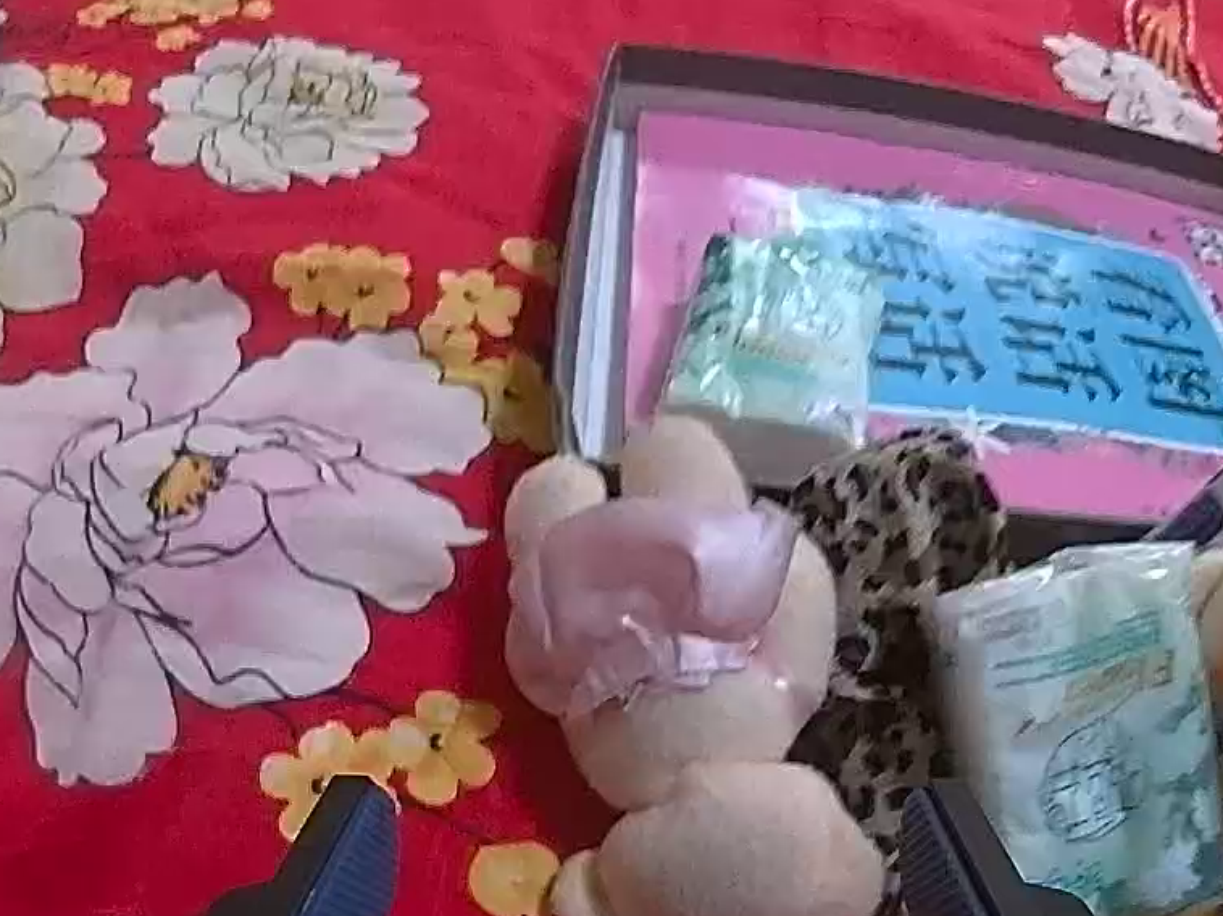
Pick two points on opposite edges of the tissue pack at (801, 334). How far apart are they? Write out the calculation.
Actual size ≈ 5.0 cm
Edge pixels: (687, 313), (871, 347)
Apparent size = √((871 − 687)² + (347 − 313)²) = 187 px
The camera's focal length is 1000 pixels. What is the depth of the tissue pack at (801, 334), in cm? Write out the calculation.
Distance from the camera = focal length × actual size / apparent size = 1000 × 5.0 / 187 = 26.7 cm
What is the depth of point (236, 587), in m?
0.205
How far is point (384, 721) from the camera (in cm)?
19.9
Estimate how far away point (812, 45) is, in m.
0.425
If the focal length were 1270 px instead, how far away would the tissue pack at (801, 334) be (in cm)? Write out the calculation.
Distance from the camera = focal length × actual size / apparent size = 1270 × 5.0 / 187 = 34.0 cm
